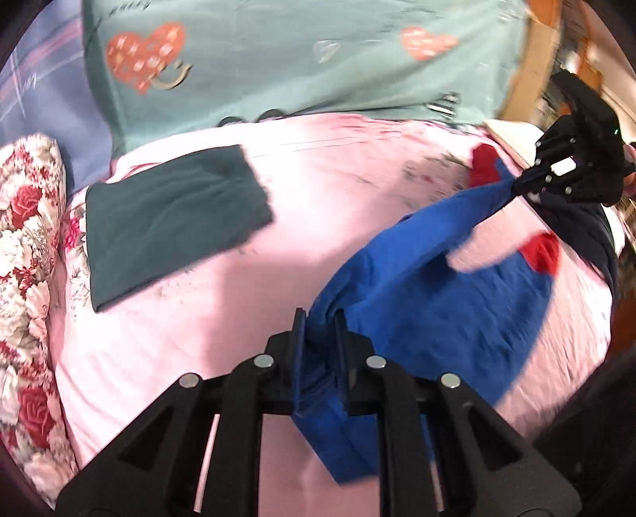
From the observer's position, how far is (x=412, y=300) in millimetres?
258

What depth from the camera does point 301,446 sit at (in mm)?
174

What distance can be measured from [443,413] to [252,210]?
248 mm

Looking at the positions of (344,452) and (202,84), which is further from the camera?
(202,84)

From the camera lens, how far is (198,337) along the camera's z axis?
22.3 centimetres

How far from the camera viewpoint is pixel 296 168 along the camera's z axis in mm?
380

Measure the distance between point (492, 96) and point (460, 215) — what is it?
33.58 inches

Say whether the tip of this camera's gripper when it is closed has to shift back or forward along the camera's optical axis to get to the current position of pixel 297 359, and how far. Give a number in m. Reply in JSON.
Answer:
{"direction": "back", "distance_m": 0.049}

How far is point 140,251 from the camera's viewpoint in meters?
0.228

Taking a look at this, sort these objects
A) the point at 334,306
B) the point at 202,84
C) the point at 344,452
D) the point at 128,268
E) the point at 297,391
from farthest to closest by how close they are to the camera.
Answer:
the point at 202,84
the point at 128,268
the point at 344,452
the point at 334,306
the point at 297,391

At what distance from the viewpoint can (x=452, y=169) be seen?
1.519 feet

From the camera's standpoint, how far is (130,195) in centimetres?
24.1

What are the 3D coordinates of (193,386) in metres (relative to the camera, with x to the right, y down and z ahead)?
(-0.039, 0.042, 0.063)

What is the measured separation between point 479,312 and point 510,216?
1.034ft

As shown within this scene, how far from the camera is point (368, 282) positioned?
134 mm

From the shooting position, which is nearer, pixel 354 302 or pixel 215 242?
pixel 354 302

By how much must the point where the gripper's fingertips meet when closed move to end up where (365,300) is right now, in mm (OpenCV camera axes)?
(27, -9, 2)

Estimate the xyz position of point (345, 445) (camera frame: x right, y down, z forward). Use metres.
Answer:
(0.026, 0.173, 0.171)

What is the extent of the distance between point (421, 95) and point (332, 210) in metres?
0.460

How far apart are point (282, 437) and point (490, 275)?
347 millimetres

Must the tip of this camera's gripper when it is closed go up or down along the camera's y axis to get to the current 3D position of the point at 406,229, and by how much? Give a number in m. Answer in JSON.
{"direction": "up", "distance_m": 0.051}

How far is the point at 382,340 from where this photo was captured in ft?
0.755

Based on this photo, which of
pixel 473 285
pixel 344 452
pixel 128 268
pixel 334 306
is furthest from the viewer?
pixel 473 285

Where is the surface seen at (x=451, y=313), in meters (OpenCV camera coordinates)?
(0.162, 0.071, 0.259)

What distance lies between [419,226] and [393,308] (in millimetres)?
118

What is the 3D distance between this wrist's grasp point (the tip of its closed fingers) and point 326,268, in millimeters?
160

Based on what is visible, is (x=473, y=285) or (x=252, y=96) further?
(x=252, y=96)
